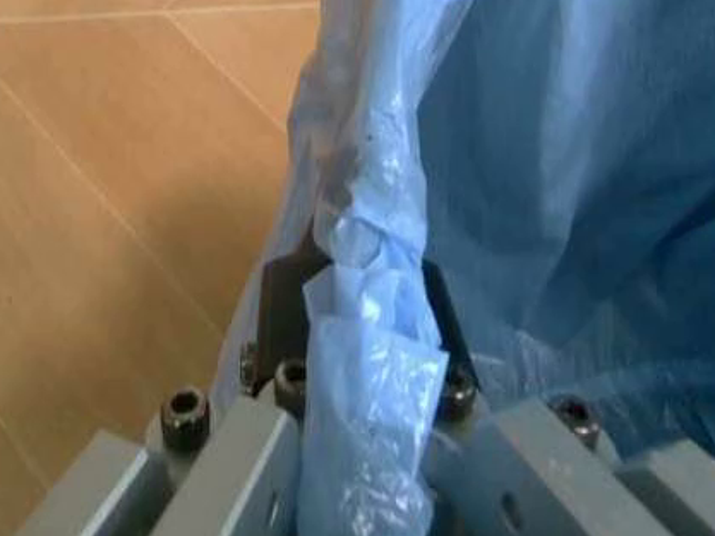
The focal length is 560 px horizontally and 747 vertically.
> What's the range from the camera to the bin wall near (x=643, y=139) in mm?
Maybe 218 mm.
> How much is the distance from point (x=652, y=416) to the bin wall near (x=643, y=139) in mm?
Roughly 96 mm.
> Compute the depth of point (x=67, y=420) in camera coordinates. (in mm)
About 379 mm.
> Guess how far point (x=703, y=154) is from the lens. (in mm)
About 212 mm from the camera.
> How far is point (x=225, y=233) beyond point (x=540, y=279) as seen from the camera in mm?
Depth difference is 189 mm.
